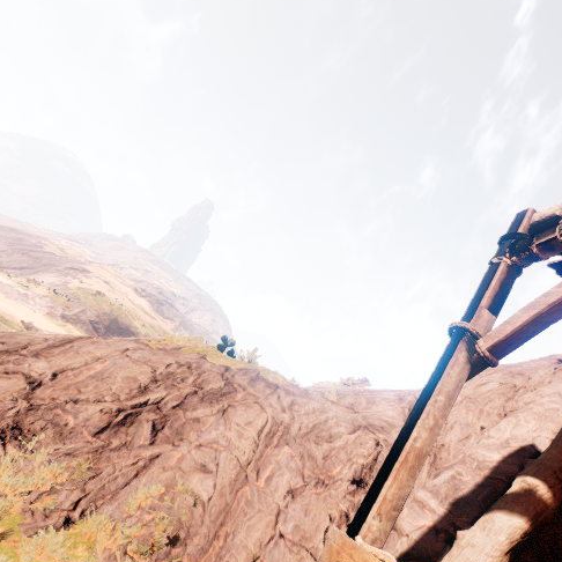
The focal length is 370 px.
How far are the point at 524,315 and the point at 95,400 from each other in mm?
4583

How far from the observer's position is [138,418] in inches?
168

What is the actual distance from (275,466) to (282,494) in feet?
1.15

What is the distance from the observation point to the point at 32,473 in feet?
10.4

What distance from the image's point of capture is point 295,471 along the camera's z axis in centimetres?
465

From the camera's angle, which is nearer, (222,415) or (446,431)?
(222,415)

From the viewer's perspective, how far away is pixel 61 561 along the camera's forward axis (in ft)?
8.73

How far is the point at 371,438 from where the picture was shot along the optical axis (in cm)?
565

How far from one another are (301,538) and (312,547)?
6.2 inches

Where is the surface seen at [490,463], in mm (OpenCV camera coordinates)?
(2387, 2082, 3937)

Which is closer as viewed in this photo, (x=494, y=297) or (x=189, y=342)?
(x=494, y=297)

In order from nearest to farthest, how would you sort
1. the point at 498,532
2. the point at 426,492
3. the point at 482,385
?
the point at 498,532 → the point at 426,492 → the point at 482,385

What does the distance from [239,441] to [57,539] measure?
7.27 feet

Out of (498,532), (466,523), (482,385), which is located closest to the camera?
(498,532)

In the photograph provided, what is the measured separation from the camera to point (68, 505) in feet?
10.7

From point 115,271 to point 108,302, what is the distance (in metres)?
25.7

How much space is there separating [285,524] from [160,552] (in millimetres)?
1458

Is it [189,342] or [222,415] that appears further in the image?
[189,342]

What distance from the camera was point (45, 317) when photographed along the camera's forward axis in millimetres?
29710

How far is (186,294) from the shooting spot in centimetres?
7838

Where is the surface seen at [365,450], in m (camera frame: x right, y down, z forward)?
(1.31, 2.62, 5.41)

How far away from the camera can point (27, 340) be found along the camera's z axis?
15.7 ft

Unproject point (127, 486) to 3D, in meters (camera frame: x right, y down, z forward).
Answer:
(-1.54, 2.08, 3.59)
